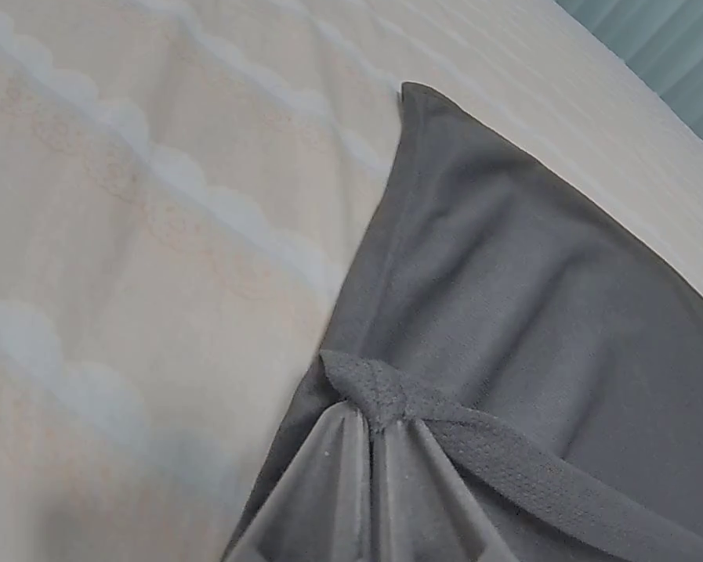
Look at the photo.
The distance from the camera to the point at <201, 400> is 11.6 centimeters.
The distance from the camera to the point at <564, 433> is 15.7 centimeters.
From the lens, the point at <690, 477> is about 18.1 centimeters away.
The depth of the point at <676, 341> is 23.9 centimeters.
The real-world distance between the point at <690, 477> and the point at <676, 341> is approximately 9.8 centimeters.
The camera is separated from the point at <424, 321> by 15.4 centimeters.
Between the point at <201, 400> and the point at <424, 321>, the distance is 8.3 centimeters.
